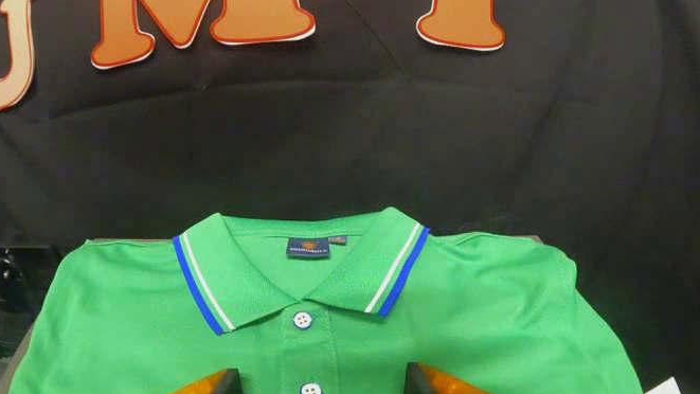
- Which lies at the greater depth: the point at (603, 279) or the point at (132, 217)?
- The point at (603, 279)
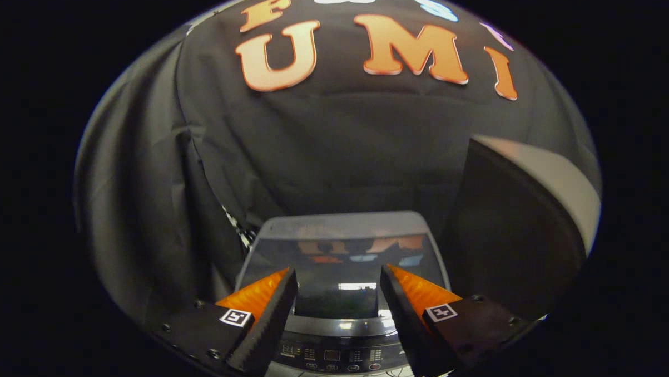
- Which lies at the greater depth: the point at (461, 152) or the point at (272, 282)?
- The point at (461, 152)
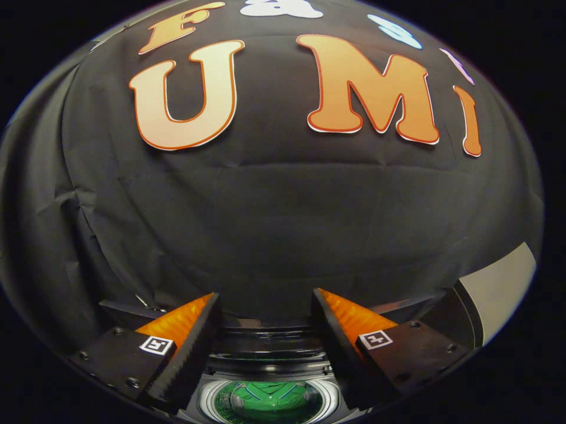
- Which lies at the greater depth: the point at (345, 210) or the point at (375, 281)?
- The point at (375, 281)
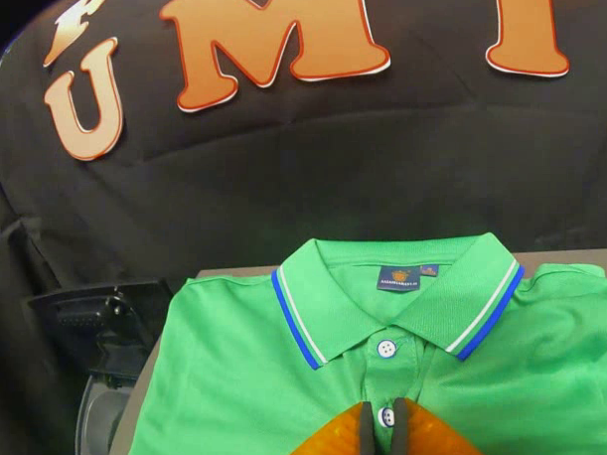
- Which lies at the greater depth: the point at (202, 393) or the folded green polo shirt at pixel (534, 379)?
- The point at (202, 393)
